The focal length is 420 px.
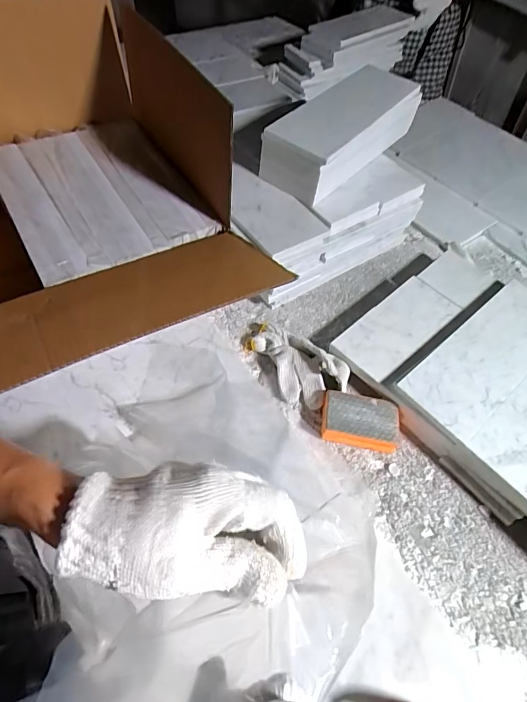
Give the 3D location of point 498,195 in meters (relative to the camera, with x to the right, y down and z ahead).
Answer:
(0.484, -0.321, 0.872)

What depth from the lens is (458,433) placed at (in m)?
0.499

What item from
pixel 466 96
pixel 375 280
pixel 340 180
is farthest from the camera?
pixel 466 96

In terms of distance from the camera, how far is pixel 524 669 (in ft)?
1.384

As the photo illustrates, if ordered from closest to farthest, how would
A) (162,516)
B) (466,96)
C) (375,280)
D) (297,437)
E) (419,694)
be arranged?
(162,516) < (419,694) < (297,437) < (375,280) < (466,96)

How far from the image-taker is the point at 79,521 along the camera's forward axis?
217 mm

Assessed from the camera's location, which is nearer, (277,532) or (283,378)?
(277,532)

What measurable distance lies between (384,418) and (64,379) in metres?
0.411

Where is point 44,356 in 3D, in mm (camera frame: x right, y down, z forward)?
(-194, 5, 375)

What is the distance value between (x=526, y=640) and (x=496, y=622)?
3.1 centimetres

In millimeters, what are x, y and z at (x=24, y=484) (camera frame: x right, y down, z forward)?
(-133, 74, 236)

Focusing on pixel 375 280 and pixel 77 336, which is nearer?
pixel 77 336

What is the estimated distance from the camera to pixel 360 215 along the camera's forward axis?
2.070 ft

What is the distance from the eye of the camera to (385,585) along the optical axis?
44.5cm

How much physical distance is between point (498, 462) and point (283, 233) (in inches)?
15.35

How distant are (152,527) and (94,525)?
0.101ft

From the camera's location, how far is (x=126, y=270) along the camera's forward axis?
0.515 m

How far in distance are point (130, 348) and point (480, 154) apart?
2.884ft

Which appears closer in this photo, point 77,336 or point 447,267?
point 77,336

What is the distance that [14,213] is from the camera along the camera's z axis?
0.556m

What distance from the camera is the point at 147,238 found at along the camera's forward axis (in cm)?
55.1

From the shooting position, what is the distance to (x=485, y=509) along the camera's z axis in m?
0.510

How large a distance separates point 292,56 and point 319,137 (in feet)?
1.932
